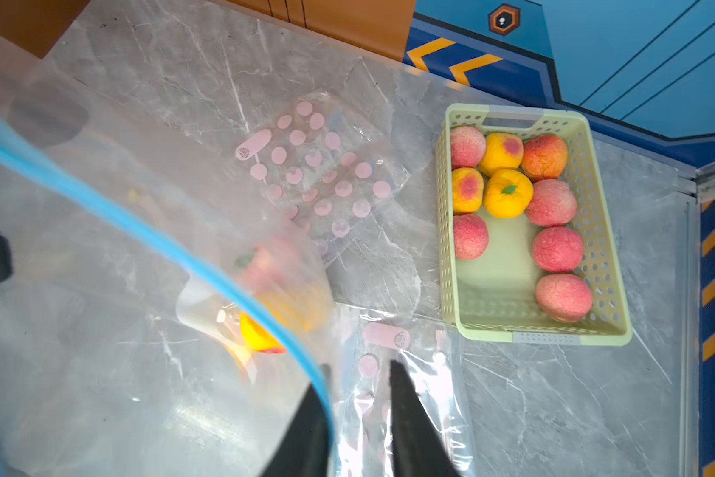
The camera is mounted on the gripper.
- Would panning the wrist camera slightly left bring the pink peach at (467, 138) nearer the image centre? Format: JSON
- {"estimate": "no"}
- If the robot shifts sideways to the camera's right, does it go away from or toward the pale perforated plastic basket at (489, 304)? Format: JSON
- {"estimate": "toward"}
